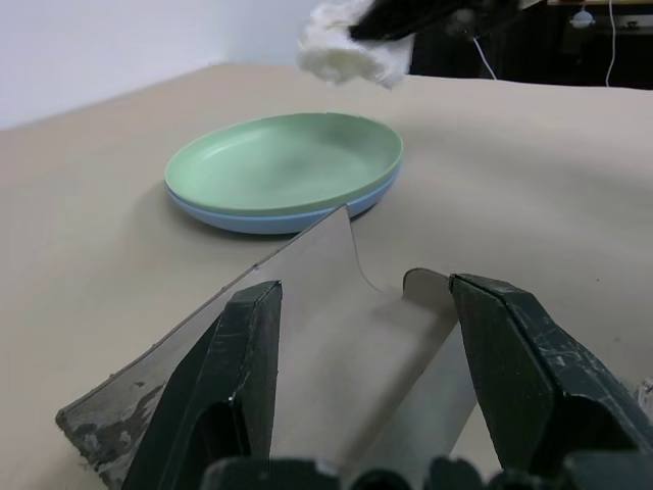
Prompt: Is the camera more than 30 cm away from point x=188, y=177? (Y/N)
Response: Y

Prompt: Say the depth of point x=254, y=348. [centimeters] A rough figure will do.
Response: Relative to the camera, point x=254, y=348 sits at a depth of 7 cm.

Prompt: What's the distance to point x=233, y=355 from the camera position (centimeters)? A rough figure will do.
Response: From the lens, point x=233, y=355 is about 7 cm away.

Prompt: Given point x=264, y=133 and point x=264, y=299, return the one farther from the camera.
Response: Between point x=264, y=133 and point x=264, y=299, the object deeper in the scene is point x=264, y=133.

Prompt: How much depth separates point x=306, y=382 from point x=280, y=137 (centimeters)? A rough figure will do.
Response: The range offset of point x=280, y=137 beyond point x=306, y=382 is 23 cm.

